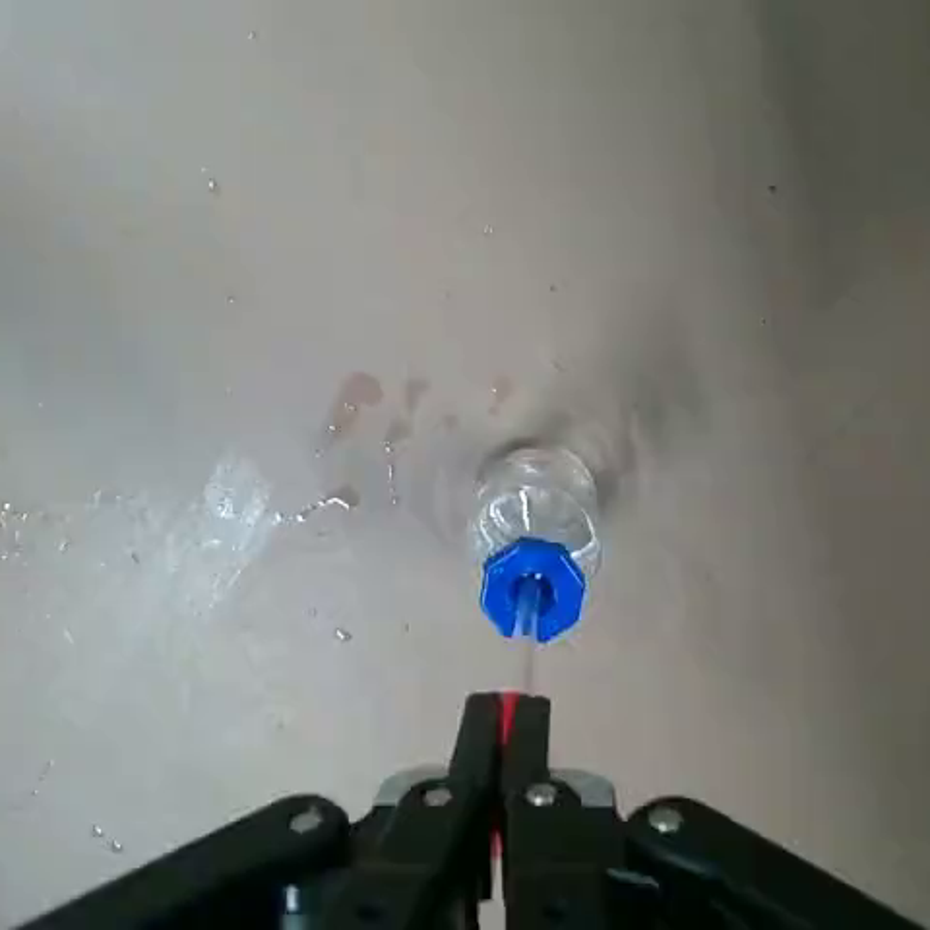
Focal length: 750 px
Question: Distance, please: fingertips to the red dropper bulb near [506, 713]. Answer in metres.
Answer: Around 0.020 m.

